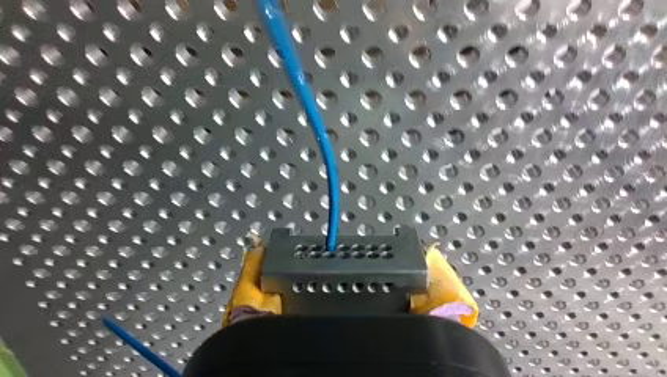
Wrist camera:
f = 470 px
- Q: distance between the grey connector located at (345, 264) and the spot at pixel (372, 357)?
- ~48 millimetres
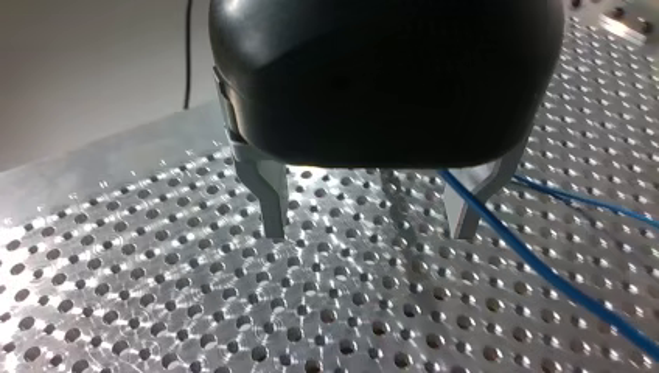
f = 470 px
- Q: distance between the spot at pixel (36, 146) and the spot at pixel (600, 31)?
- ~488 millimetres
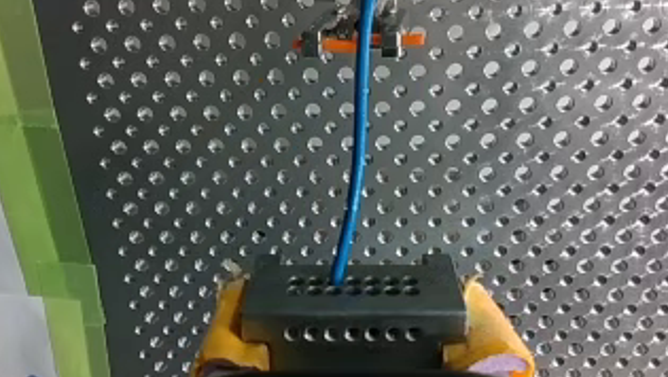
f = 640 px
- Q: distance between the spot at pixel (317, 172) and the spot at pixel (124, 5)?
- ~141 millimetres
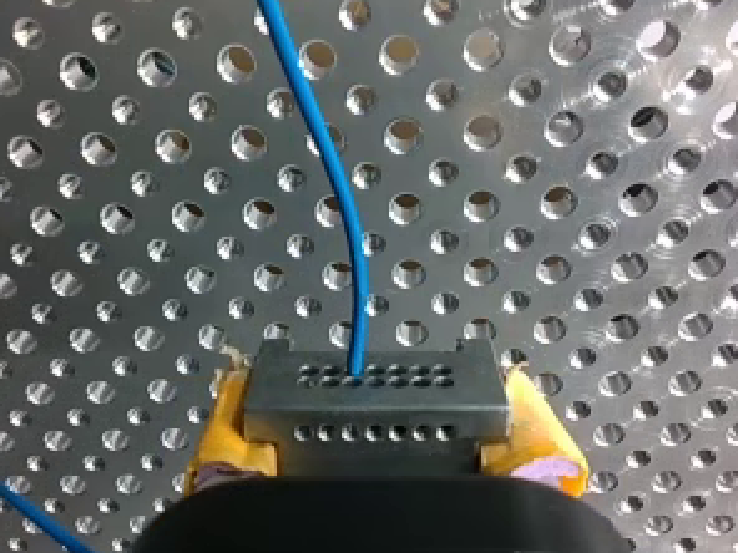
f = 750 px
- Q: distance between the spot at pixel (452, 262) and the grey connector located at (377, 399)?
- ~88 millimetres
